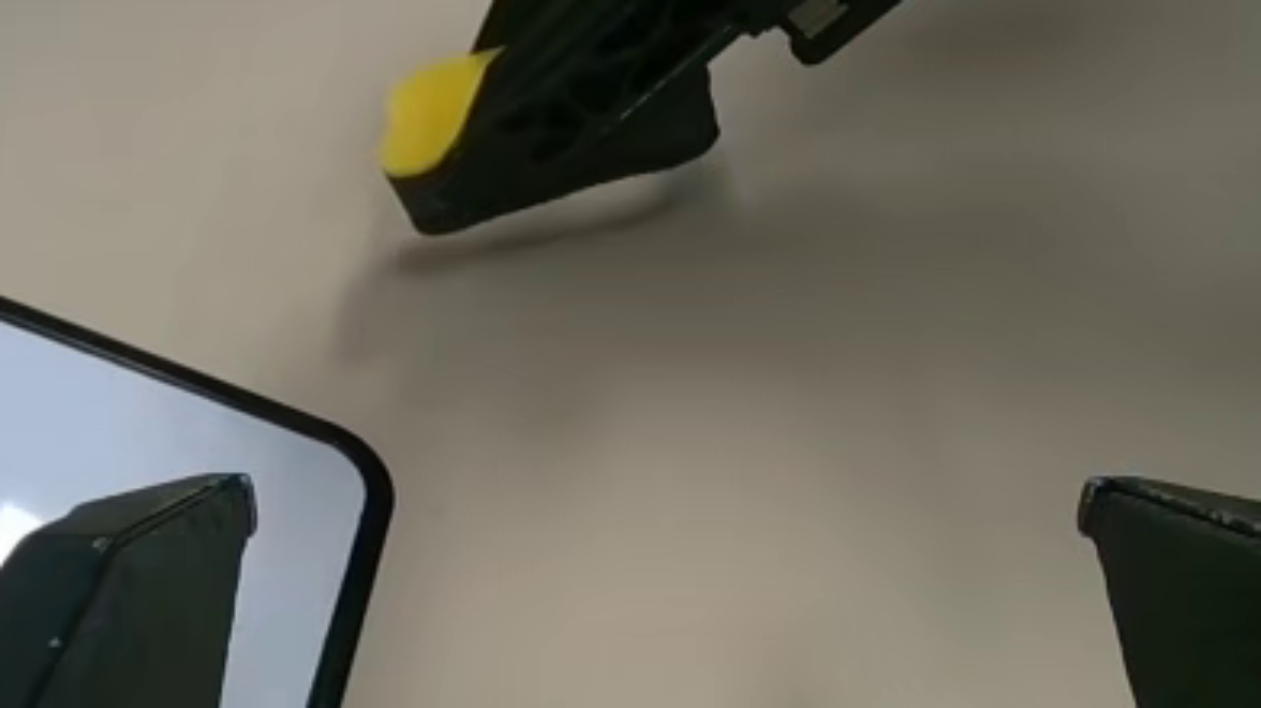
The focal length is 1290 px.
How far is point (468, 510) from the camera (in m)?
0.250
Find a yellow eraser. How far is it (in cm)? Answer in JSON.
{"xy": [429, 107], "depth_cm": 27.1}
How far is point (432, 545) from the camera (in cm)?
24.6
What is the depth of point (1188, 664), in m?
0.089
